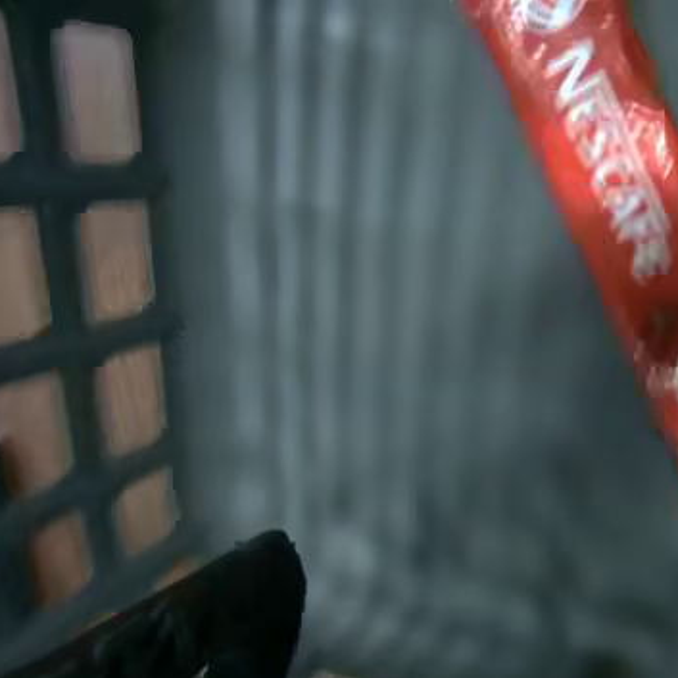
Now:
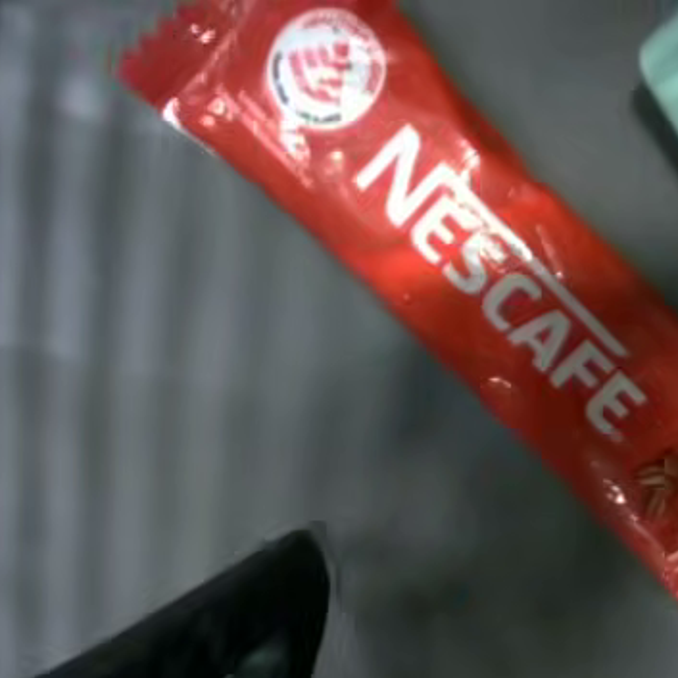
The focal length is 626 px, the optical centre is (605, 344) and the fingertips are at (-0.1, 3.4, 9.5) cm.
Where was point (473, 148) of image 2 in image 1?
[624, 62]
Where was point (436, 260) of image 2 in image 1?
[575, 137]
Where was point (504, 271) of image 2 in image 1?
[612, 153]
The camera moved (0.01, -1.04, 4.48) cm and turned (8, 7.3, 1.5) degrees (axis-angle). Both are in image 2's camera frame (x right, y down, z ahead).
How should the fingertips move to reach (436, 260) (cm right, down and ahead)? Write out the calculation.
In image 1: (575, 137)
Lens distortion: small
With the camera's turn undone = (575, 137) rotated by (-8, -7.3, -1.5) degrees = (492, 230)
Parallax in x = 492 − 436 = 56 px
Pixels from centre = 492 − 605 = -113 px
Depth = (focal length × move right − pixels from centre × move ahead) / parallax = (626 × 0.01 − (-113) × 4.48) / 56 = (6.26 − (-506.24)) / 56 = 512.5 / 56 = 9.2 cm
Right of the camera = (x − centre x) × depth / focal length = (436 − 605) × 9.2 / 626 = -2.5 cm
Down from the camera = (y − centre y) × depth / focal length = (260 − 344) × 9.2 / 626 = -1.2 cm
From the fingertips = (right, down, depth) − fingertips = (-2.5, -1.2, 9.2) − (-0.1, 3.4, 9.5) = (-2.4, -4.6, -0.3) cm
Would the fingertips close on that exact spot? no
